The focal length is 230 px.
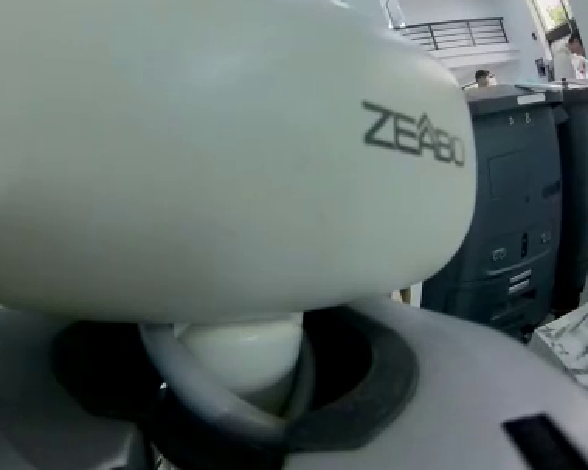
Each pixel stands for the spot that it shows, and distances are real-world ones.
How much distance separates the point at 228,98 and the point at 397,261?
0.065 meters

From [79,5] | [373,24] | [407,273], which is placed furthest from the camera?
[407,273]

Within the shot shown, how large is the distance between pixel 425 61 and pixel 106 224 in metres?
0.102

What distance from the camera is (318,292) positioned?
63mm

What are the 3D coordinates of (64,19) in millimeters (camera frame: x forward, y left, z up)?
(15, 36, 33)

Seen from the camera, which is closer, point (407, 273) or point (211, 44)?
point (211, 44)

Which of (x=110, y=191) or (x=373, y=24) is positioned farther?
(x=373, y=24)

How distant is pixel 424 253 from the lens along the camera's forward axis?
0.257 feet

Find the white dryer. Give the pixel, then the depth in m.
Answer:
(151, 120), 0.027 m

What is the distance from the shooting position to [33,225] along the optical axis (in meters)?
0.025

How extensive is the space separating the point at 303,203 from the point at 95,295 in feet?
0.158

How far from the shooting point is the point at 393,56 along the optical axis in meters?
0.055

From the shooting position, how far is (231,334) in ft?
0.231

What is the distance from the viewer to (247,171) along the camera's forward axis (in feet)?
0.125

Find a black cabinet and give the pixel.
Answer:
(522,197)

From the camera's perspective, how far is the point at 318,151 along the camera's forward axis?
4.5 cm

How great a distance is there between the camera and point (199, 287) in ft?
0.155

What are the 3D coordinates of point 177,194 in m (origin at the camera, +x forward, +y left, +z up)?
(0.034, 0.018, 0.006)
